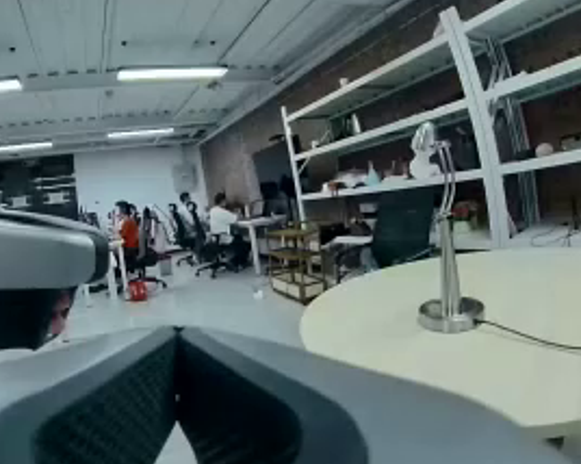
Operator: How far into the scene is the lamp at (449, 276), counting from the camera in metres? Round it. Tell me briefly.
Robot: Looks like 0.7 m.
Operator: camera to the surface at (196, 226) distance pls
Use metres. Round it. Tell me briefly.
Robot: 4.7 m or so.
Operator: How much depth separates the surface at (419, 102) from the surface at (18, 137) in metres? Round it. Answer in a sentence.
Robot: It's 0.8 m deeper.
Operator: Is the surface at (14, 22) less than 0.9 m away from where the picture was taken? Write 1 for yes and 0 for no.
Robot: 0
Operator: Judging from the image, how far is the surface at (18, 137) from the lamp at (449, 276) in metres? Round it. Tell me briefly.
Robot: Estimated: 5.1 m.
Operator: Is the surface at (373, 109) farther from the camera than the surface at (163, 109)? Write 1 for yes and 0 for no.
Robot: 0
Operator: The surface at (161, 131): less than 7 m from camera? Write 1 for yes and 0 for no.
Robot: 1
